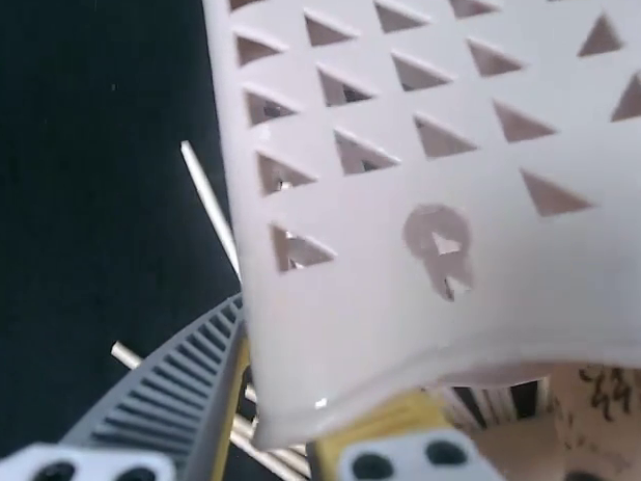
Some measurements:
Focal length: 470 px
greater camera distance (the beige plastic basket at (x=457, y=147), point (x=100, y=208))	point (x=100, y=208)
